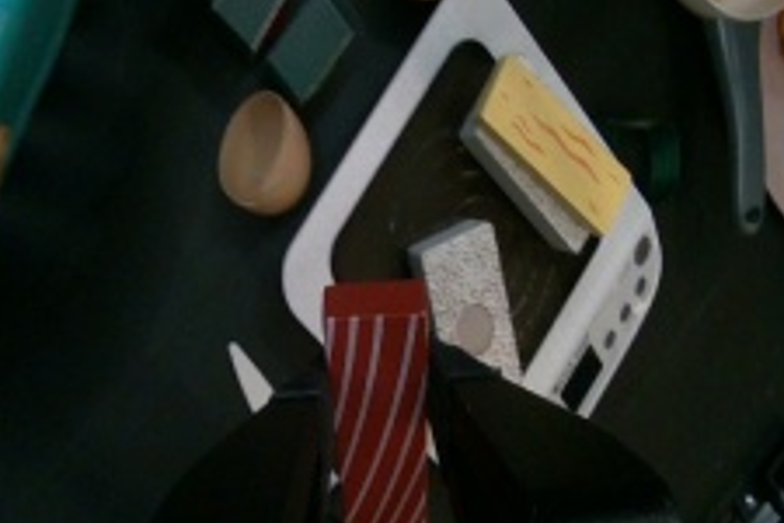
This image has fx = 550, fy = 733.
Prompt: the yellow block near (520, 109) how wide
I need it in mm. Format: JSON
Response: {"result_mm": 30}

